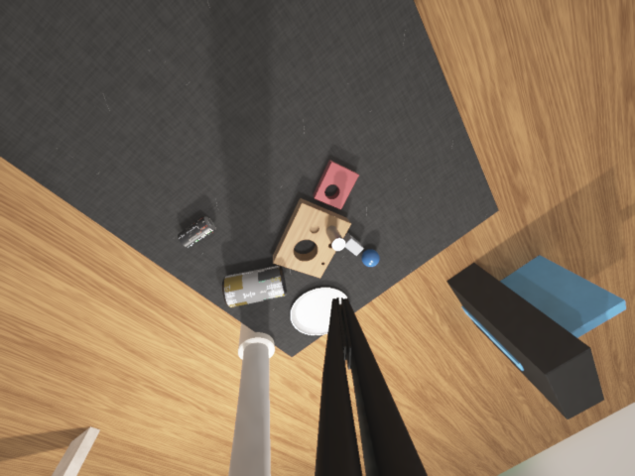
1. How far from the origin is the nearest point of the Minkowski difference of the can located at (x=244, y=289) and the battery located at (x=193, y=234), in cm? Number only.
8.9
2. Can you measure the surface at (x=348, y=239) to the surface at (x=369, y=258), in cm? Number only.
6.6
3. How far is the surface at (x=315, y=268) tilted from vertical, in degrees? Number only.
90
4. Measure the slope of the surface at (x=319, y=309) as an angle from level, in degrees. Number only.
0
